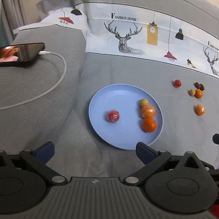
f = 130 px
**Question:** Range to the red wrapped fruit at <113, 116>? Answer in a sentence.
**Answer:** The red wrapped fruit at <113, 116> is at a depth of 30.4 centimetres.

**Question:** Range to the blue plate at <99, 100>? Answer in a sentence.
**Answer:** The blue plate at <99, 100> is at a depth of 34.3 centimetres.

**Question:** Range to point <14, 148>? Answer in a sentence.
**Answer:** Point <14, 148> is at a depth of 12.8 centimetres.

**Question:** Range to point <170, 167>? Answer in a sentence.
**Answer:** Point <170, 167> is at a depth of 8.4 centimetres.

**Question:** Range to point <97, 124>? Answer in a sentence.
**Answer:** Point <97, 124> is at a depth of 30.3 centimetres.

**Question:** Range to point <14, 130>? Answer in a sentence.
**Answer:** Point <14, 130> is at a depth of 13.9 centimetres.

